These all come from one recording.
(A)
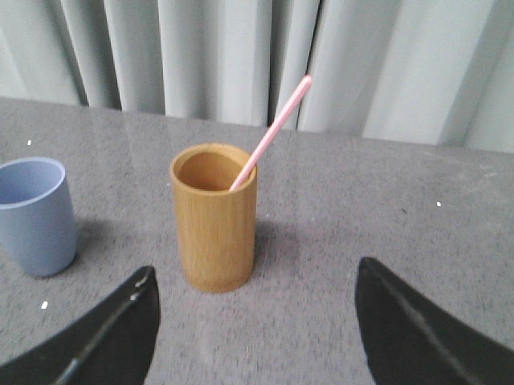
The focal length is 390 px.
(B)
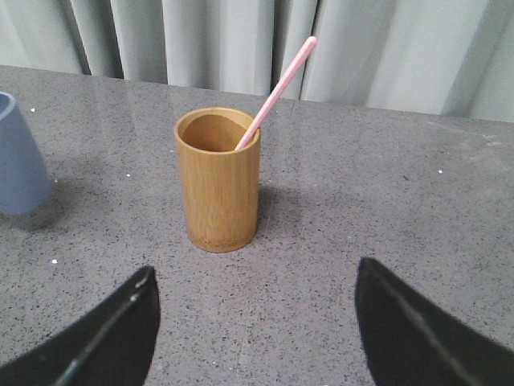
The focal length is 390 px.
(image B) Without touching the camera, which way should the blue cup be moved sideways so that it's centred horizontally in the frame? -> Right.
